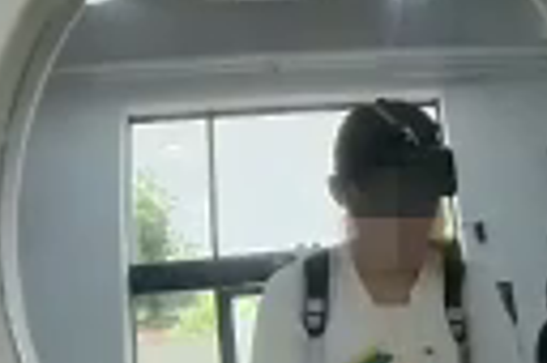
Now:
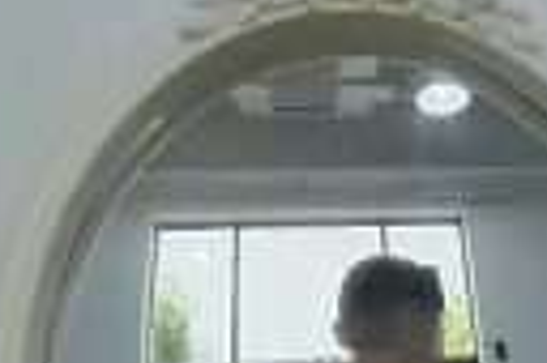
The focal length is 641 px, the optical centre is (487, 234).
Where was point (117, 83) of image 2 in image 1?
out of view
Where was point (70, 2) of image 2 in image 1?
out of view
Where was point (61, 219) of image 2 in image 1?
[8, 48]
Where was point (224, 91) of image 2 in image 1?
out of view
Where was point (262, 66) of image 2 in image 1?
out of view
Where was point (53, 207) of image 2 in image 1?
out of view
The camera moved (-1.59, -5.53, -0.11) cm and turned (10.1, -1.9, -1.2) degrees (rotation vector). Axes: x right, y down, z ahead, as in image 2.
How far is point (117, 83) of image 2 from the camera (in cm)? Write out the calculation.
Match in image 1: out of view, so can't triangulate
Depth ≈ 44.8 cm
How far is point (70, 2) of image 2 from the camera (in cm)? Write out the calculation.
Match in image 1: out of view, so can't triangulate
Depth ≈ 47.1 cm
